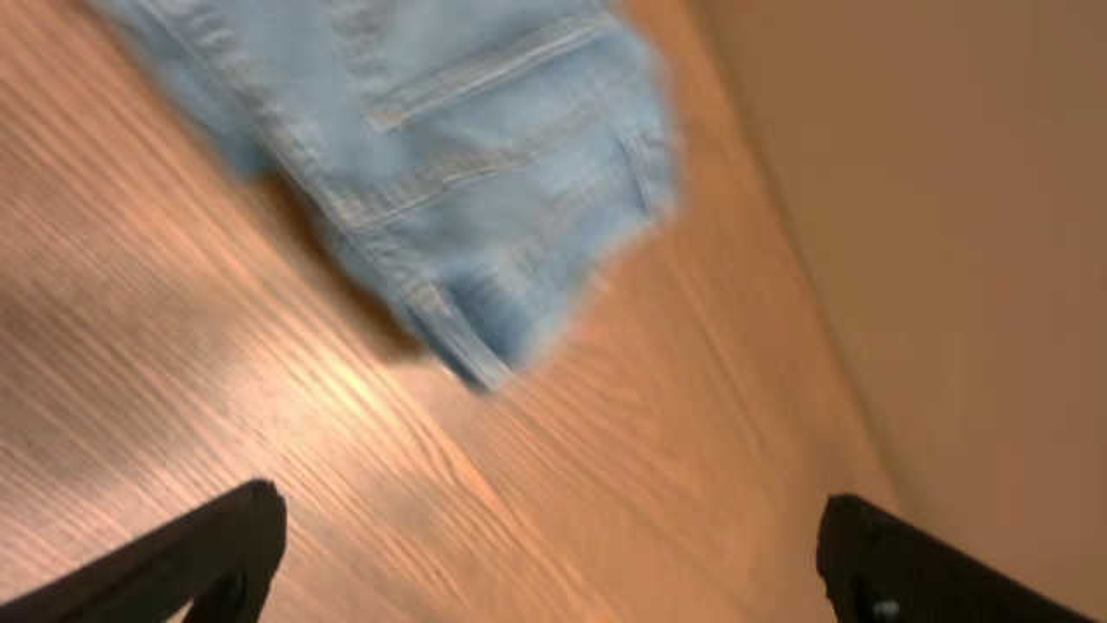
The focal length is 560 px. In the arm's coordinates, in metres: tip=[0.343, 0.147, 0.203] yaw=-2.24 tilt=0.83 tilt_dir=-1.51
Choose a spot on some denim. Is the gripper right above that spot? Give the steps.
Denim: at (459, 118)
Spot straight below the gripper: (262, 403)
Error right in the picture ≈ 0.064 m
Error up in the picture ≈ 0.131 m
Picture right, in the arm's axes = (cos(yaw), sin(yaw)) = (cos(-2.24), sin(-2.24)) = (-0.620, -0.784)
Picture up, in the arm's axes = (-sin(yaw), cos(yaw)) = (0.784, -0.620)
Move = error right × picture right + error up × picture up = 0.064 × (-0.620, -0.784) + 0.131 × (0.784, -0.620) = (0.063, -0.131) m
Goal = tip + move = (0.343, 0.147) + (0.063, -0.131) = (0.406, 0.016) m
Distance to move = √(0.063² + (-0.131)²) = 0.145 m
Lined up (within 0.02 m)? 0.145 ≥ 0.02, so no
